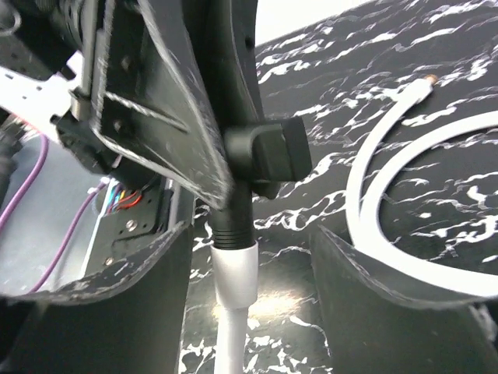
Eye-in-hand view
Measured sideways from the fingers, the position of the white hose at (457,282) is 0.119 m to the right.
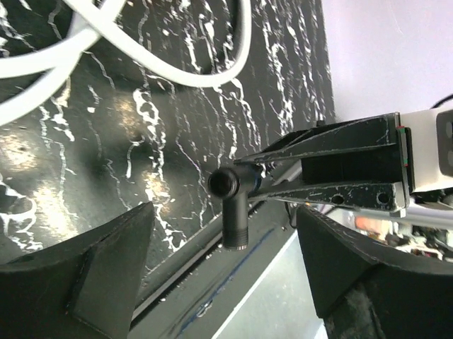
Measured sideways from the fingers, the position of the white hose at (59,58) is 0.137 m to the left.
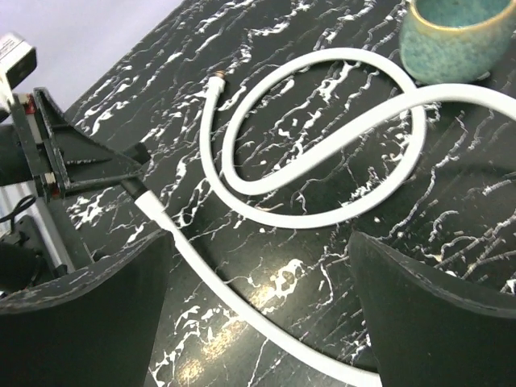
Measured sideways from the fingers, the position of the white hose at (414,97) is 0.121 m to the right.
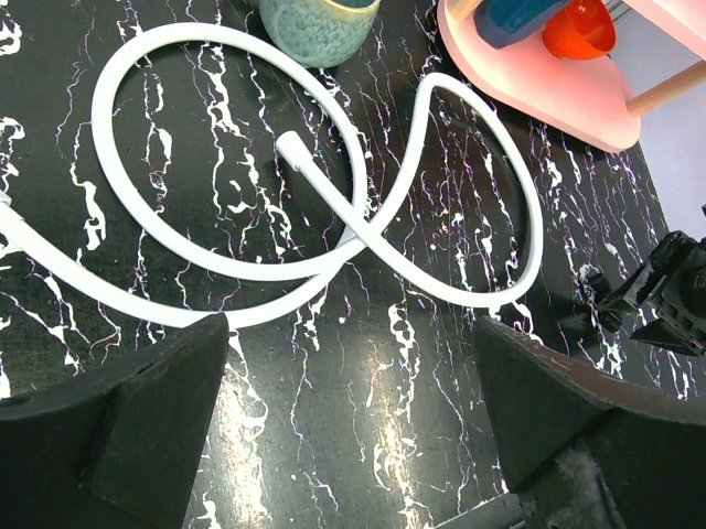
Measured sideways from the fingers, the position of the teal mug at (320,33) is 0.030 m to the left.
